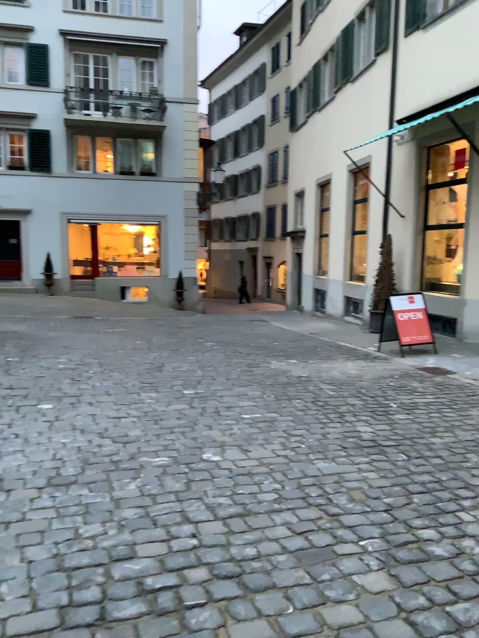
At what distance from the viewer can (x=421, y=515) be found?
277 cm

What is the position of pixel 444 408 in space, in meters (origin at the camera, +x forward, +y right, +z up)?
(4.86, 1.88, -0.89)

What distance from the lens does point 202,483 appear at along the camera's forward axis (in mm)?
3068

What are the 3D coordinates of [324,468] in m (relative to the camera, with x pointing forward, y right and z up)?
(3.37, 0.55, -1.00)

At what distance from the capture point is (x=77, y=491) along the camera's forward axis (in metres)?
2.88

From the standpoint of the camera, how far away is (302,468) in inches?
132

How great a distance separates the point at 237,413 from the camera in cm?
453

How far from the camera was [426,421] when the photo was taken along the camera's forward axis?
448 centimetres

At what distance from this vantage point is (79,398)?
471cm

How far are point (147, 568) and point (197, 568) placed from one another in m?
0.20

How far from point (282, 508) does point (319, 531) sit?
0.92 ft

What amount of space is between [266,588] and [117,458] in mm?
1567

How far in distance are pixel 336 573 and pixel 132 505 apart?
109 cm

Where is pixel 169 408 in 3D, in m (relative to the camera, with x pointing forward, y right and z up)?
(4.57, -0.59, -0.83)

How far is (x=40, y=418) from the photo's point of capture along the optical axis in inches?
161

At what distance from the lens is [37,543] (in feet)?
7.65
